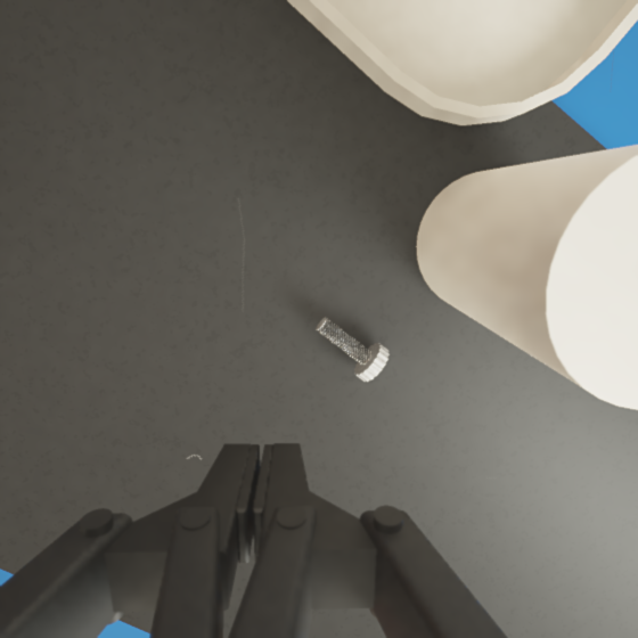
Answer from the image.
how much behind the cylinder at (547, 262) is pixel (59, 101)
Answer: 2 inches.
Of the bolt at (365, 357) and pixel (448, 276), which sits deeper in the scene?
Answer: The bolt at (365, 357).
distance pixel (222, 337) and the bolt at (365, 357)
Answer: 2 inches.
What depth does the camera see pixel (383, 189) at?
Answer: 6 inches.
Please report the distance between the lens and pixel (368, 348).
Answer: 6 inches.
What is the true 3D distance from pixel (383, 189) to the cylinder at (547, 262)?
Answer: 3 inches.
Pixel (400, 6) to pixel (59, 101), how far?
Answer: 4 inches.
